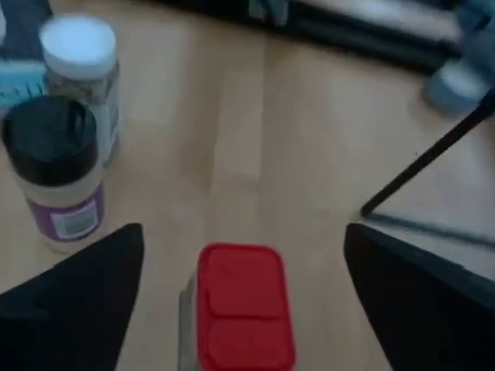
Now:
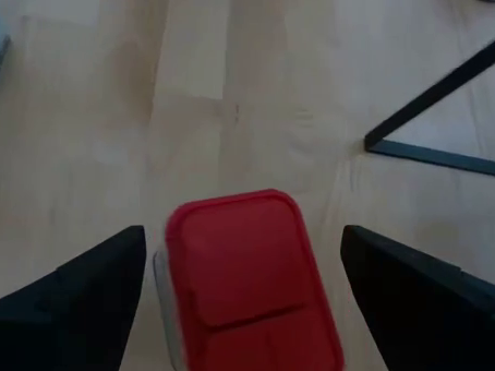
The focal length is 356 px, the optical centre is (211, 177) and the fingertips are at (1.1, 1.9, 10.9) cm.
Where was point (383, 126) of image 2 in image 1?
[374, 199]
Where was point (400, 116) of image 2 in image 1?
[385, 191]
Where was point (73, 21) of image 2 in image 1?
[157, 122]
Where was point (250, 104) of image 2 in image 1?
[276, 181]
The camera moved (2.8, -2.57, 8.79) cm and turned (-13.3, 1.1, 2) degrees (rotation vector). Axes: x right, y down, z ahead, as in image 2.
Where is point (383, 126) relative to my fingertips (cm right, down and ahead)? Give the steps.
Match in image 1: (374, 199)
Lens distortion: small, but the shift is too small to rely on once the turn is undone
Depth by eye ≈ 22.1 cm
Right of the camera = (x − centre x) × depth / focal length = (383 − 211) × 22.1 / 356 = 10.7 cm
Down from the camera = (y − centre y) × depth / focal length = (126 − 177) × 22.1 / 356 = -3.2 cm
Offset = (right, down, depth) − fingertips = (10.7, -3.2, 22.1) − (1.1, 1.9, 10.9) = (9.6, -5.1, 11.2) cm
Between the fingers? no
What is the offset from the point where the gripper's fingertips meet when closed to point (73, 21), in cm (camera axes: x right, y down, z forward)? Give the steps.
Match in image 1: (157, 122)
Lens distortion: small
Corrected for the turn = (157, 122) rotated by (13.3, -1.1, -2) degrees = (143, 34)
Shift in x = 143 − 73 = 70 px
Pixels from centre = 143 − 211 = -68 px
Depth = (focal length × move right − pixels from centre × move ahead) / shift = (356 × 2.8 − (-68) × 8.79) / 70 = (996.8 − (-597.72)) / 70 = 1594.52 / 70 = 22.8 cm
Right of the camera ≈ -9.0 cm
Down from the camera ≈ -10.2 cm
Offset = (right, down, depth) − fingertips = (-9.0, -10.2, 22.8) − (1.1, 1.9, 10.9) = (-10.1, -12.1, 11.9) cm
Between the fingers? no
